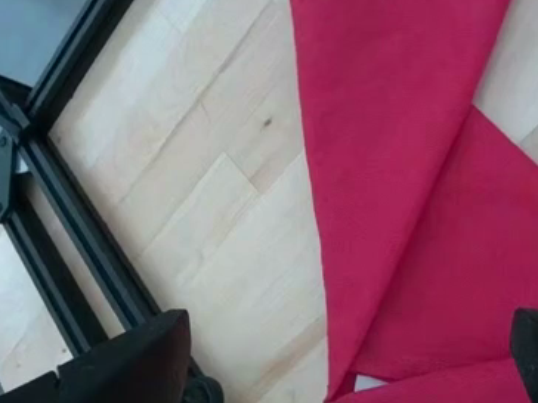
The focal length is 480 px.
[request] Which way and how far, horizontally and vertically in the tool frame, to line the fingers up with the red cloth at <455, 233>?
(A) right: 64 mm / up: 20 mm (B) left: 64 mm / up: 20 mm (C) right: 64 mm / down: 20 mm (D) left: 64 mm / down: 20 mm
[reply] (C)
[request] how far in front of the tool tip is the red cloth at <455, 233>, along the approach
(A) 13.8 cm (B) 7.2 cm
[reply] (A)
